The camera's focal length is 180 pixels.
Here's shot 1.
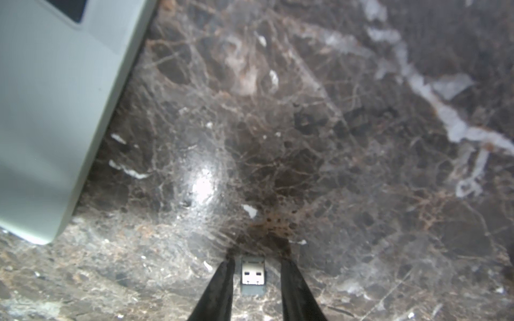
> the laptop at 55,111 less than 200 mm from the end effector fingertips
yes
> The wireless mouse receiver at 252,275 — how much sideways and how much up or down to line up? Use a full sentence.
The move is 2 mm to the left and 5 mm down.
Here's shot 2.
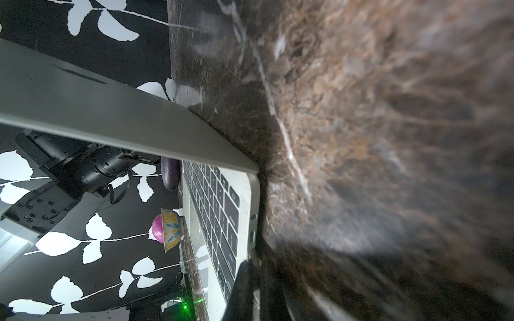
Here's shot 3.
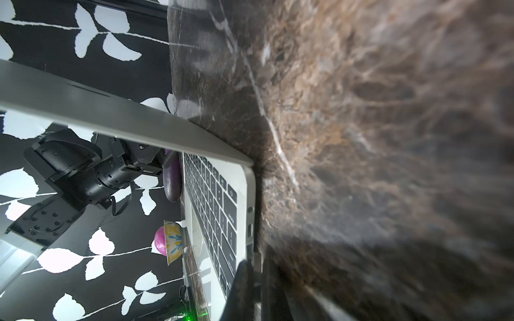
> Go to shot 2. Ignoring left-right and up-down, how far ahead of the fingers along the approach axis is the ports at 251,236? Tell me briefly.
That'd be 13 mm.
